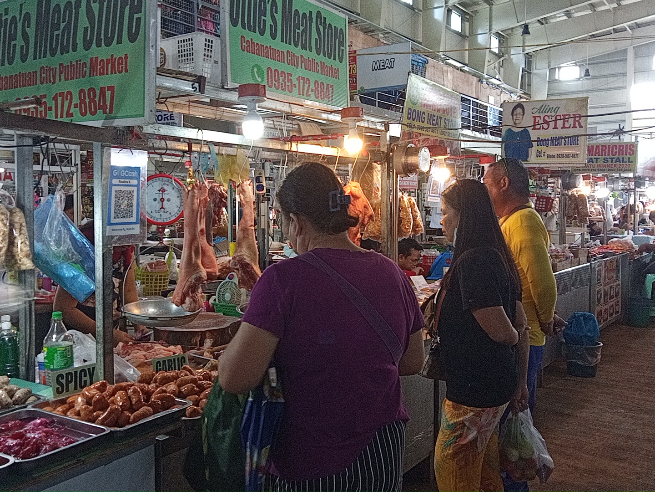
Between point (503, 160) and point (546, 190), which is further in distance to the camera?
point (546, 190)

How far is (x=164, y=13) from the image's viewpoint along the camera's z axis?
5.11m

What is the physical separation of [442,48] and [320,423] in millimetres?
14488

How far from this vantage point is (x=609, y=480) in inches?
181

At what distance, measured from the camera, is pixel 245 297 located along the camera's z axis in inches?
200

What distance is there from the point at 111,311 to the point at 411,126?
314 cm

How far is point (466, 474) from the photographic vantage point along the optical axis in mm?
2982

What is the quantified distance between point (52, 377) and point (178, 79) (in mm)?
1596

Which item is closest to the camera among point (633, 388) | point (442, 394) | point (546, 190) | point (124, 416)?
point (124, 416)

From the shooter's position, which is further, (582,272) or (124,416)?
(582,272)

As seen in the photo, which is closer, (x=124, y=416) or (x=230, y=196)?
(x=124, y=416)

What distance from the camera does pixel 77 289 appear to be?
122 inches

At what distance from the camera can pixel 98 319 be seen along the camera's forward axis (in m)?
2.80

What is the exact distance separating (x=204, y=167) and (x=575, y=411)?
4.33 metres

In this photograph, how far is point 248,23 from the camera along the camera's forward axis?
3485 mm

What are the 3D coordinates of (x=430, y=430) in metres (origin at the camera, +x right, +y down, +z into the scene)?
(0.75, 1.35, 4.53)

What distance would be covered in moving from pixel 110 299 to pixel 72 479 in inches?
33.0

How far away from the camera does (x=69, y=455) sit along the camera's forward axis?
2239 millimetres

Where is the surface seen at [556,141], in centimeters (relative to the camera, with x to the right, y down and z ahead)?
(328, -149, 893)

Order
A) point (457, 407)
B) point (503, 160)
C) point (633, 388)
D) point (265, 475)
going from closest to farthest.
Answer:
point (265, 475) < point (457, 407) < point (503, 160) < point (633, 388)

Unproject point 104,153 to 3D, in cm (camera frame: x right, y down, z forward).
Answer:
(-101, -42, 273)

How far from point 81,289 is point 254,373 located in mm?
1665

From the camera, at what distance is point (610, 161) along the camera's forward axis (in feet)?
41.3
